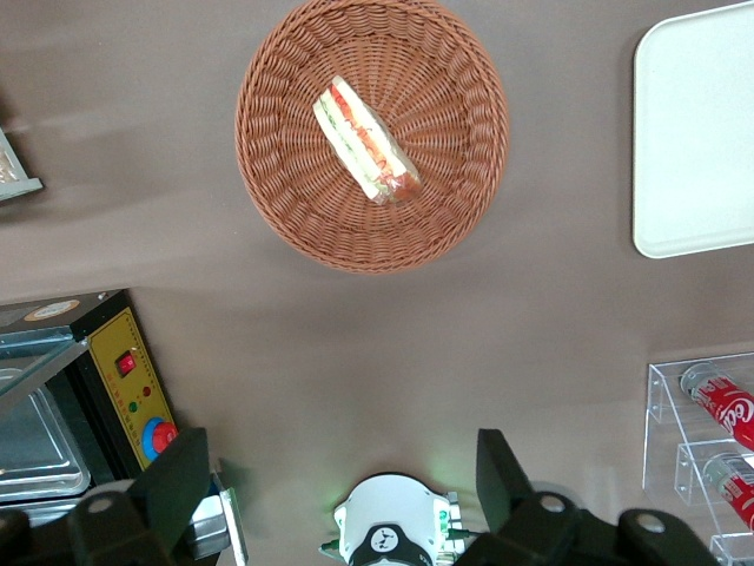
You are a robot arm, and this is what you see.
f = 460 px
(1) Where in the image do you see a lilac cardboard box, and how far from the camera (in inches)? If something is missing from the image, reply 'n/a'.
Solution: n/a
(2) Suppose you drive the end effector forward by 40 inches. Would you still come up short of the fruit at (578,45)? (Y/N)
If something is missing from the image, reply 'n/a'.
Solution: n/a
(3) Please state the horizontal and vertical adjustment that aligns the gripper's axis with the sandwich at (366,142). [inches] Leave out the unit. Count right and down as positive. If something is missing from the image, reply 'n/a'.
Solution: (0, -6)
(4) How far ahead along the tool axis is the round reddish-brown wicker basket at (296,201) from the TCP, in inches? Leave out the unit. If something is missing from the image, reply 'n/a'.
Solution: 16
